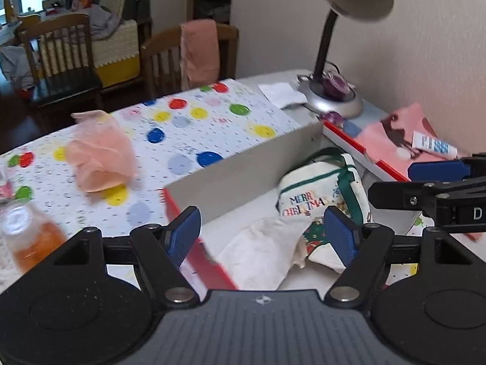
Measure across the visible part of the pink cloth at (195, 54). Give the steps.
Physical span ≈ 15.9 cm
Endpoints: (180, 55), (219, 53)
Span in pixels = √((219 - 180)² + (55 - 53)²) = 39 px
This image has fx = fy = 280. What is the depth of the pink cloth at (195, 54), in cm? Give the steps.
Distance = focal length × physical span / span in pixels = 280 × 15.9 / 39 = 114.2 cm
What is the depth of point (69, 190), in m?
0.395
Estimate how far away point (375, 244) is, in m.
0.084
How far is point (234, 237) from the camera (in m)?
0.382
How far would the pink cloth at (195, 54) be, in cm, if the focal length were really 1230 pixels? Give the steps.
Distance = focal length × physical span / span in pixels = 1230 × 15.9 / 39 = 501.5 cm
